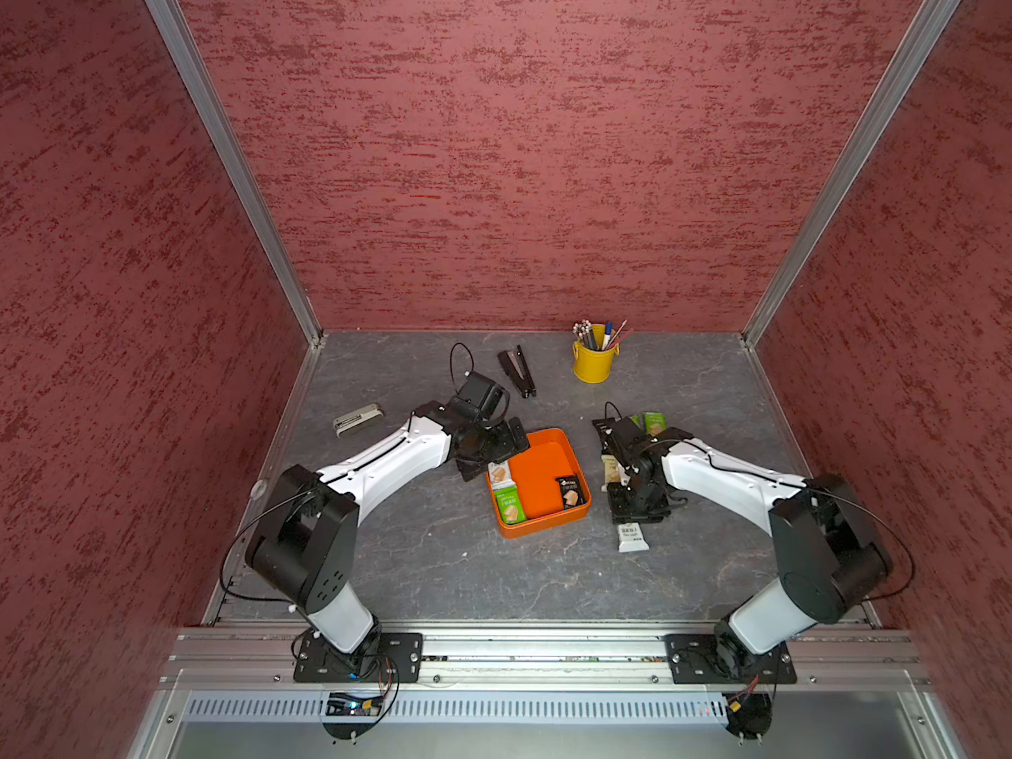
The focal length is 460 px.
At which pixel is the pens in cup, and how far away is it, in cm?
(603, 335), 109.7 cm
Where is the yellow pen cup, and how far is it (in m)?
(592, 366), 1.113 m
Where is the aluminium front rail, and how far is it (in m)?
(455, 658), 0.767 m
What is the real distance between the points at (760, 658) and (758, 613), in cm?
9.4
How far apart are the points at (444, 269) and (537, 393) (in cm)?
37.6
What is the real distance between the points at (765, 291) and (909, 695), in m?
0.844
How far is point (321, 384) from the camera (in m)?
1.127
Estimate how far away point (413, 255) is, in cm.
108.2
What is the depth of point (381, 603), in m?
0.813
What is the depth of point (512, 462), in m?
0.972
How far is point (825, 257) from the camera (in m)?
0.990
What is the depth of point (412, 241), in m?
1.052
